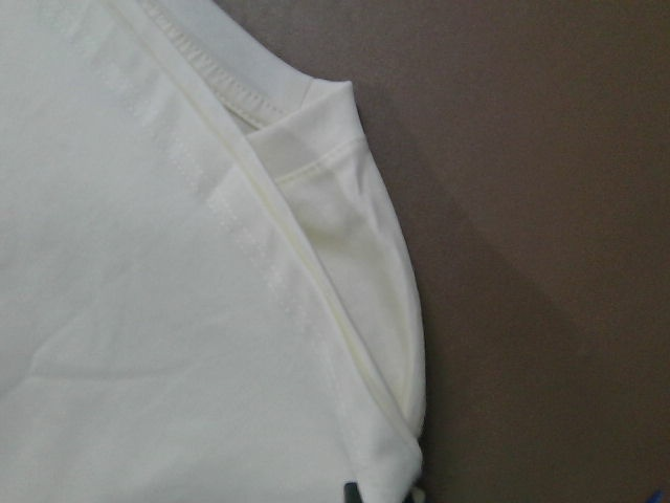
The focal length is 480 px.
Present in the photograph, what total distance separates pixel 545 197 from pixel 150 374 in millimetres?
160

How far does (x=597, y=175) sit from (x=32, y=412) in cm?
22.5

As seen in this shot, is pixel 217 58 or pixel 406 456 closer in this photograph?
pixel 406 456

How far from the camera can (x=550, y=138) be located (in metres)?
0.182

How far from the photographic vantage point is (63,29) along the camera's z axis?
0.607 feet

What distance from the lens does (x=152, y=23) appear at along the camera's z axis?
0.185m

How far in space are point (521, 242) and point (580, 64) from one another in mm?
72

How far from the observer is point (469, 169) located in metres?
0.182

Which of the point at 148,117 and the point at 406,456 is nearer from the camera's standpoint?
the point at 406,456

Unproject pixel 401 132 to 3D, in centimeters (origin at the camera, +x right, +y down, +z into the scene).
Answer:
(2.5, -4.4, 18.3)

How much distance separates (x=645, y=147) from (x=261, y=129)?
14.4 centimetres

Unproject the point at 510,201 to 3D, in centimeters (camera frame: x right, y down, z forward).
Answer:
(6.5, -1.8, 18.0)

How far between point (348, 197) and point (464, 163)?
0.150 ft

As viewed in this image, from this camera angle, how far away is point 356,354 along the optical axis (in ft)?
0.545

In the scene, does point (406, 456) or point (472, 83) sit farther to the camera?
point (472, 83)

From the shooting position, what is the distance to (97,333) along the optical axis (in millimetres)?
176

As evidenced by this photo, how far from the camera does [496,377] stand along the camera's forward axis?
17.6cm

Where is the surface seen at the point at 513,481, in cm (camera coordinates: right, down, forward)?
(6.3, 8.3, 17.3)

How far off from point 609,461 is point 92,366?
0.190 m

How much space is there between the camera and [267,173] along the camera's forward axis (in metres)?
0.179

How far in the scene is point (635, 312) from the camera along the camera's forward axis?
177 millimetres
